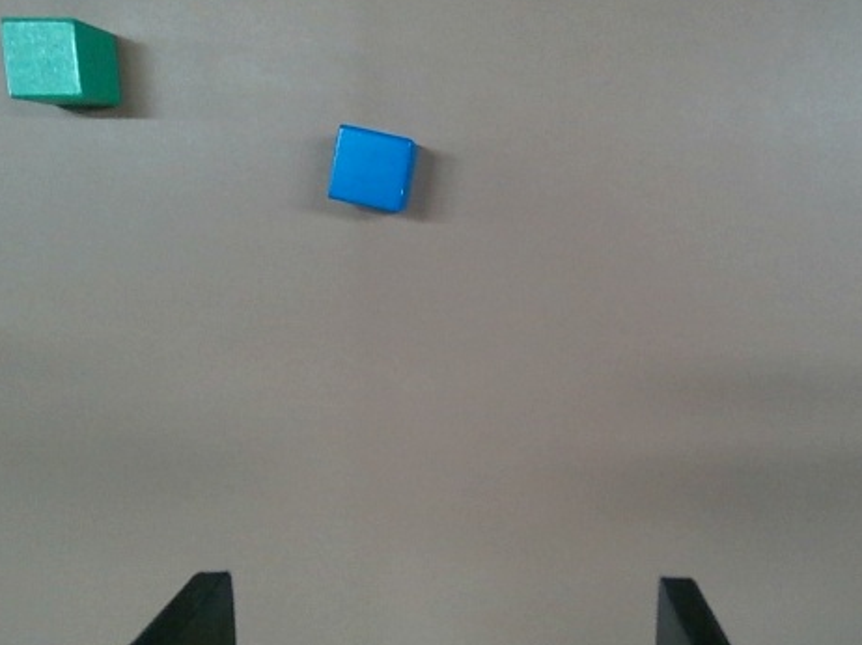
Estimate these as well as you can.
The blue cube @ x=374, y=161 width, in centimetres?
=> 5.2 centimetres.
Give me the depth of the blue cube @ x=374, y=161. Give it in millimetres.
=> 481 millimetres.
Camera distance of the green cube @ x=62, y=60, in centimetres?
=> 46.6 centimetres.
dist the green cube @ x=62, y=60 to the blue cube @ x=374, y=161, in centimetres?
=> 21.1 centimetres.
